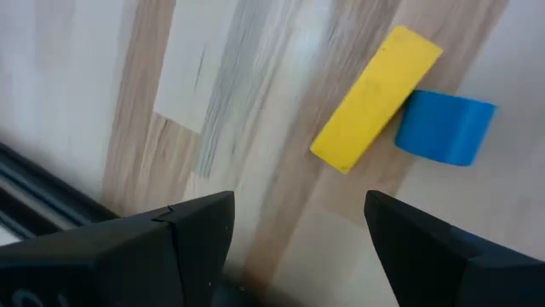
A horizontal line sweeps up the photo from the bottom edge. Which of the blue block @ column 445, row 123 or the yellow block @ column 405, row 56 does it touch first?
the blue block

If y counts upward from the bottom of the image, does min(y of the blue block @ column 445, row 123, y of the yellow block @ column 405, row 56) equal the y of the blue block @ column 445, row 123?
yes

